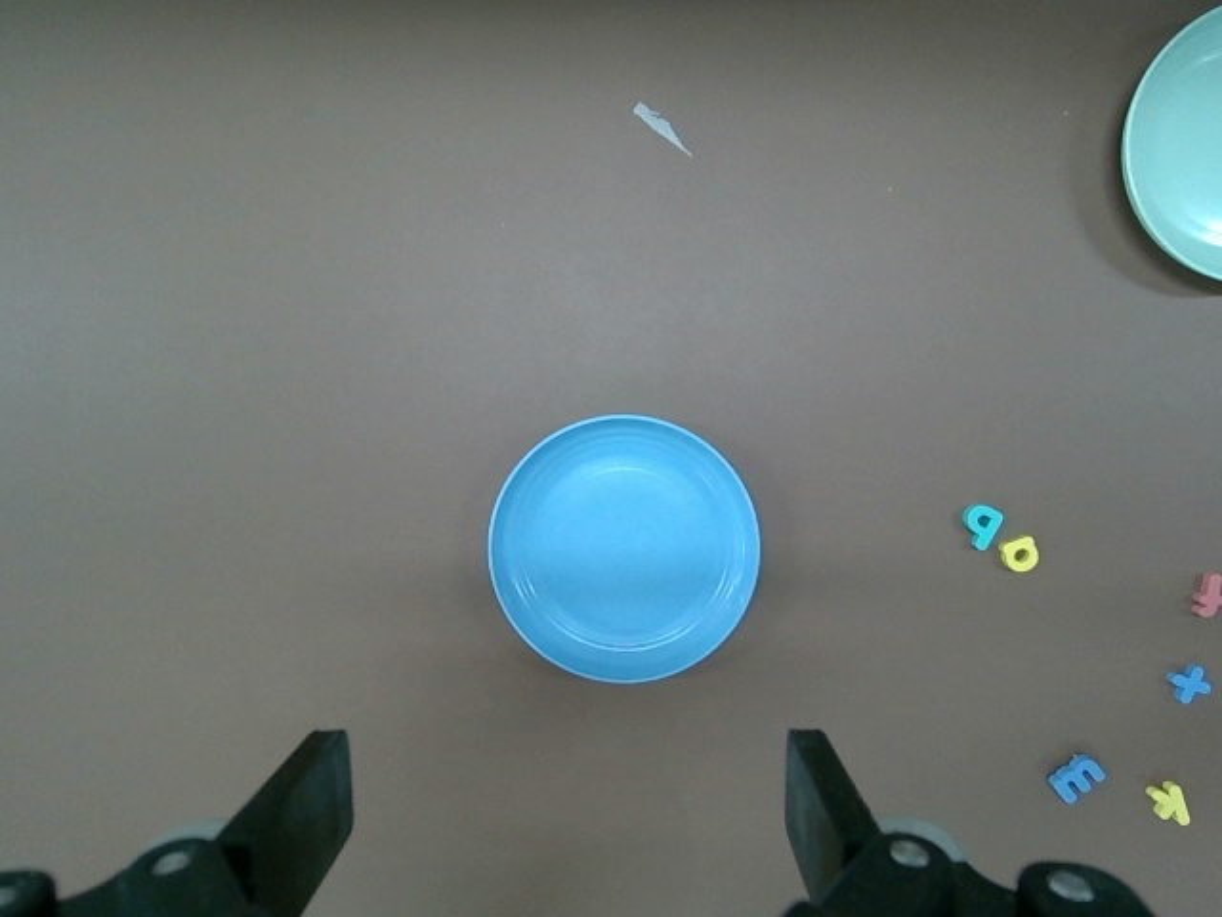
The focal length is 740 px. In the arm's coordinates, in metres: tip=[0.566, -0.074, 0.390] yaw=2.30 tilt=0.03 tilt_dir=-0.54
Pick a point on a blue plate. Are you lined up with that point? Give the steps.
Blue plate: pixel (625, 530)
Where the gripper would land: (619, 499)
Offset right in the image ≈ 0.004 m
Offset up in the image ≈ -0.024 m
Image right, in the arm's axes = (cos(yaw), sin(yaw)) = (cos(2.30), sin(2.30)) = (-0.666, 0.746)
Image up, in the arm's axes = (-sin(yaw), cos(yaw)) = (-0.746, -0.666)
Move = offset right × image right + offset up × image up = 0.004 × (-0.666, 0.746) + (-0.024) × (-0.746, -0.666) = (0.015, 0.019) m
Target = tip + move = (0.566, -0.074) + (0.015, 0.019) = (0.581, -0.055) m
Distance to move = √(0.015² + 0.019²) = 0.024 m
Lined up (within 0.02 m)? 0.024 ≥ 0.02, so no
